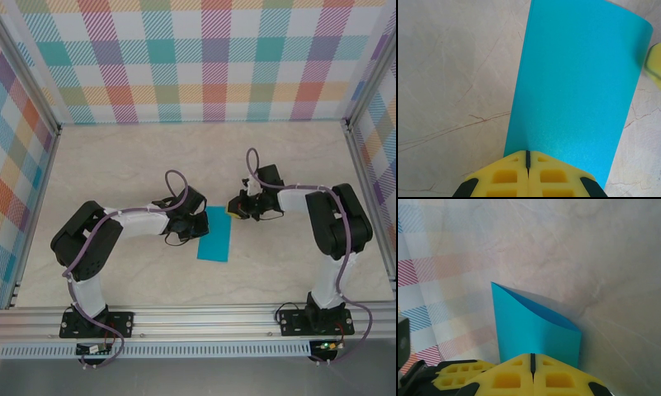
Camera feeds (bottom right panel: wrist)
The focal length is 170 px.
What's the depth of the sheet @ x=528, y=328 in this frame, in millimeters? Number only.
115

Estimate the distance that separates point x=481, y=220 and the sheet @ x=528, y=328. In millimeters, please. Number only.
88

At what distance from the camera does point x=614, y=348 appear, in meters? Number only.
0.072

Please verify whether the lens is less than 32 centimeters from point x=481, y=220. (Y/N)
Y.

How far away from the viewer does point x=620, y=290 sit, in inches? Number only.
2.5

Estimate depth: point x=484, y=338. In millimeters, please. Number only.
202

